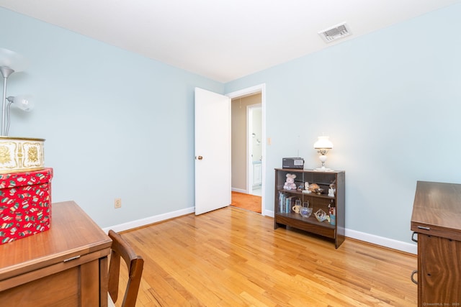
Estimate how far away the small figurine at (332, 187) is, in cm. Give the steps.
Endpoints: (334, 179), (333, 196)
Real span ≈ 19.7 cm
Apparent span = sqrt((334 - 333)^2 + (196 - 179)^2) = 17 px
Focal length ≈ 200 px
Distance = focal length * real span / apparent span = 200 * 19.7 / 17 = 231.8 cm
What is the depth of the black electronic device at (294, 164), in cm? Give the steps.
Endpoints: (282, 162), (304, 163)
Real span ≈ 28.7 cm
Apparent span = sqrt((304 - 282)^2 + (163 - 162)^2) = 22 px
Distance = focal length * real span / apparent span = 200 * 28.7 / 22 = 260.9 cm
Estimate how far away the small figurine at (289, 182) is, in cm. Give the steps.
Endpoints: (289, 173), (289, 190)
Real span ≈ 22.6 cm
Apparent span = 190 - 173 = 17 px
Distance = focal length * real span / apparent span = 200 * 22.6 / 17 = 265.9 cm
